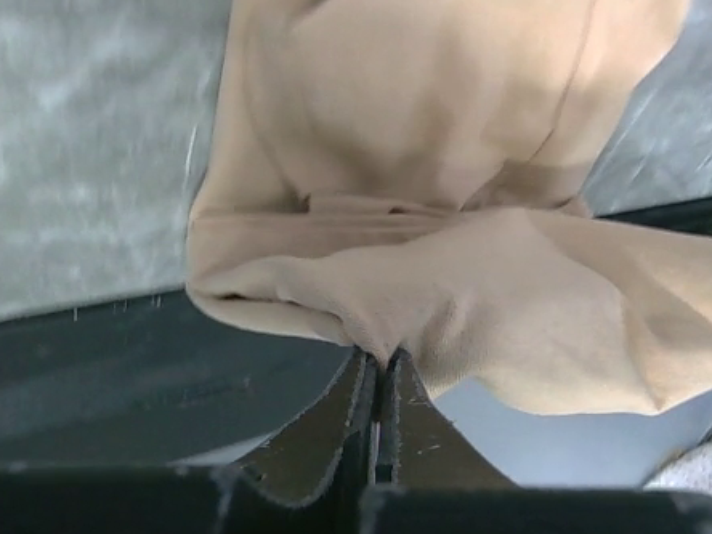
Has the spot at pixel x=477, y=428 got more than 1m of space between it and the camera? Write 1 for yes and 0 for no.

0

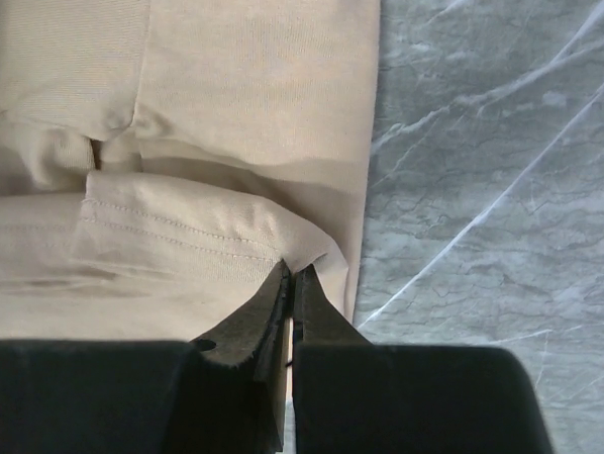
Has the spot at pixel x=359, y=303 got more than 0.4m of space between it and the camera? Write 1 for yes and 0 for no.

0

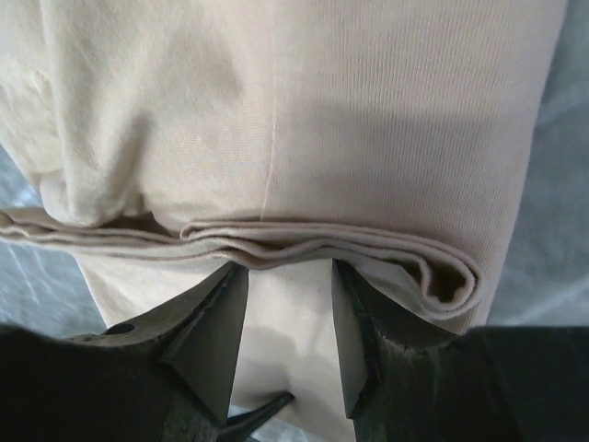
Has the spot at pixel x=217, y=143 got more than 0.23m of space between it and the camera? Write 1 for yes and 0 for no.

0

